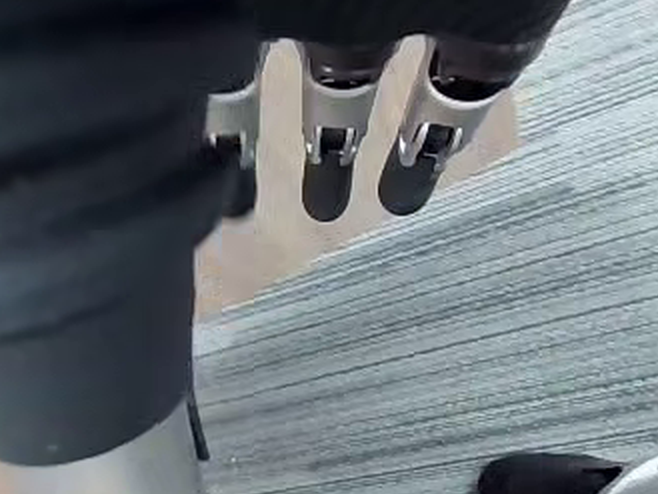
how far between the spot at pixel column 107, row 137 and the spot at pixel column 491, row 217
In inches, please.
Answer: about 25.3 in
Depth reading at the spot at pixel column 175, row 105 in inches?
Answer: about 2.7 in
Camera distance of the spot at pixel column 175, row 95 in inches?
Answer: about 2.6 in
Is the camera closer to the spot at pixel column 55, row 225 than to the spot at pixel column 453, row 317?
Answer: yes
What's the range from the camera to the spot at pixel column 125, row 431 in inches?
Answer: about 3.7 in
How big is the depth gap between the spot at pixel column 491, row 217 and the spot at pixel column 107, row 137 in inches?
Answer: about 24.2 in
